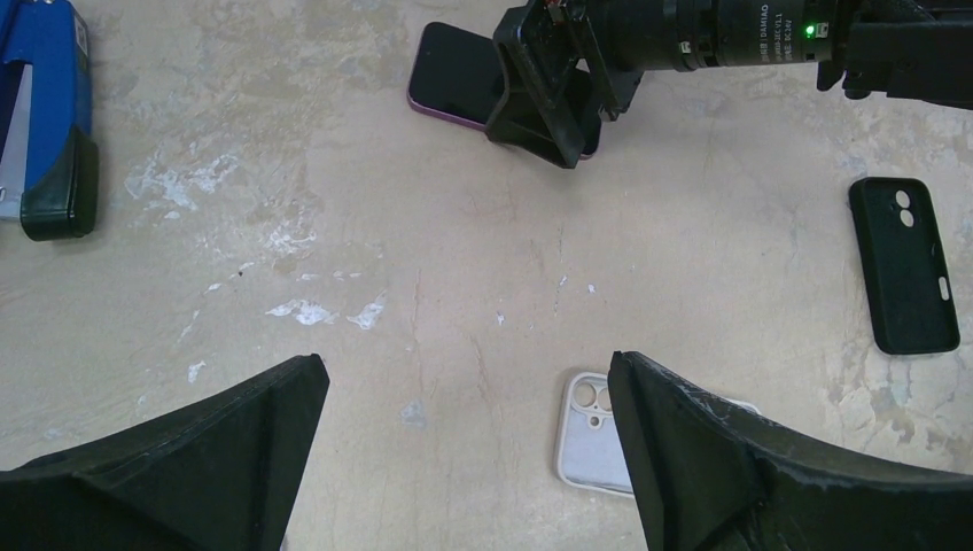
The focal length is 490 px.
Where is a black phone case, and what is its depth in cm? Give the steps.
Pixel: (903, 258)
Edge pixels: (888, 179), (920, 352)
Size in the image = sqrt((920 - 888)^2 + (352 - 179)^2) = 176 px
Actual size ≈ 15.1 cm
Depth = focal length * actual size / size in the image = 490 * 15.1 / 176 = 42.0 cm
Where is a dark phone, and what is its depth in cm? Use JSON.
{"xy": [457, 74], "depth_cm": 35.7}
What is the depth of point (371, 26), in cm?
35.7
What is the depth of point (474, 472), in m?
0.316
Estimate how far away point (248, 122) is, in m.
0.326
